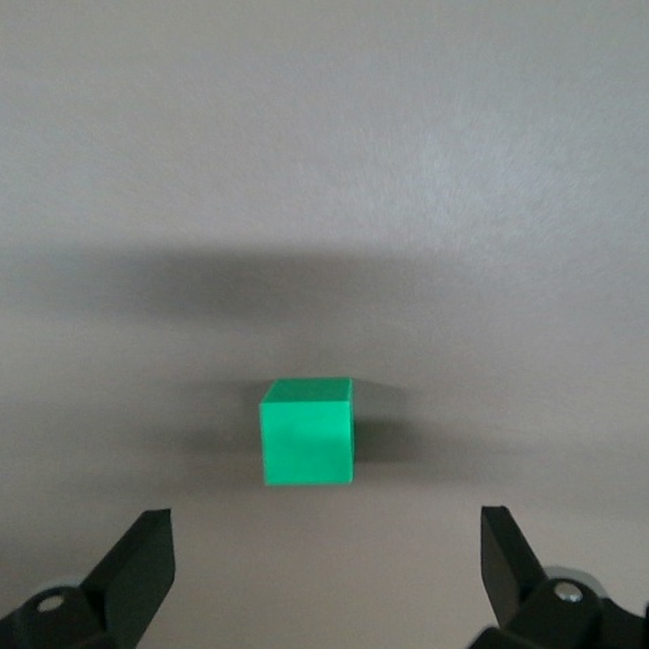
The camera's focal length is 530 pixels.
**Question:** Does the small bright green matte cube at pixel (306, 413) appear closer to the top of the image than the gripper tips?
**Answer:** yep

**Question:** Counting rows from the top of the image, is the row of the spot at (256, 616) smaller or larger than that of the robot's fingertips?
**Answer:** larger

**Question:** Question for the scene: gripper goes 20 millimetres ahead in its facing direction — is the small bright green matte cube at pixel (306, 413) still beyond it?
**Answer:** yep

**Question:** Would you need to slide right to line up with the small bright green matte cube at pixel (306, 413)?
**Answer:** nope

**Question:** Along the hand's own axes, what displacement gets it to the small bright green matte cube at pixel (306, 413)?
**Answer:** 10 millimetres left, 22 millimetres up, 40 millimetres forward

